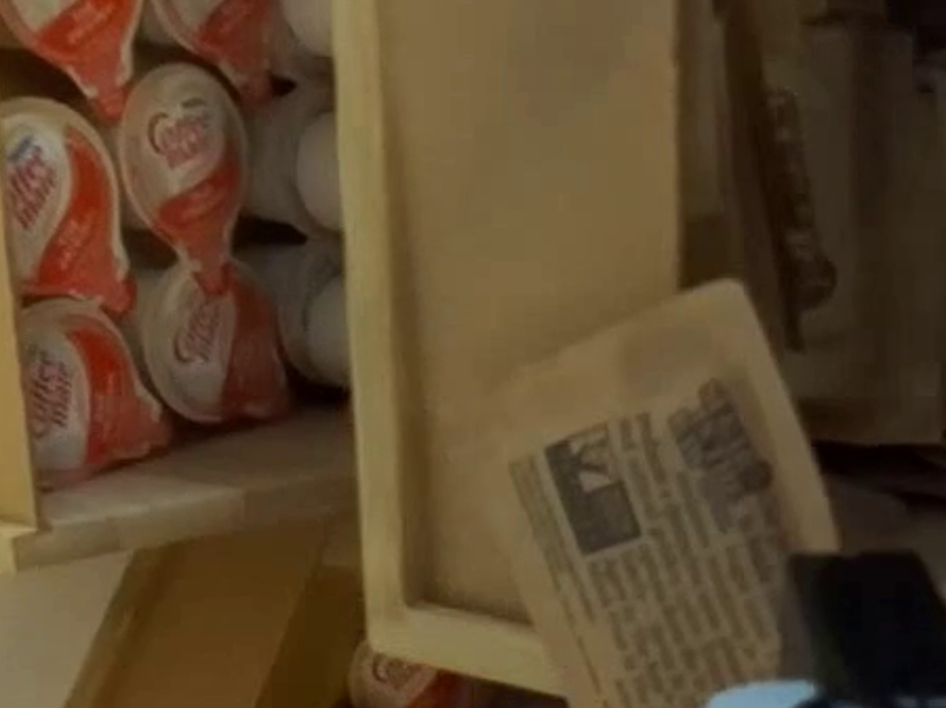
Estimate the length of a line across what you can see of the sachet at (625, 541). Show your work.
Actual span ≈ 3.9 cm
Opposite edges: (516, 587), (813, 463)
Apparent span = √((813 − 516)² + (587 − 463)²) = 322 px
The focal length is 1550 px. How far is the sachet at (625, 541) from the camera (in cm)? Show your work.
Depth = focal length × actual span ÷ apparent span = 1550 × 3.9 ÷ 322 = 18.8 cm
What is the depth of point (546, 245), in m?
0.200
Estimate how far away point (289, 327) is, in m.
0.344
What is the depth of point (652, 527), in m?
0.184
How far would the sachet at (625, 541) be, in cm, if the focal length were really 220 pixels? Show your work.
Depth = focal length × actual span ÷ apparent span = 220 × 3.9 ÷ 322 = 2.7 cm
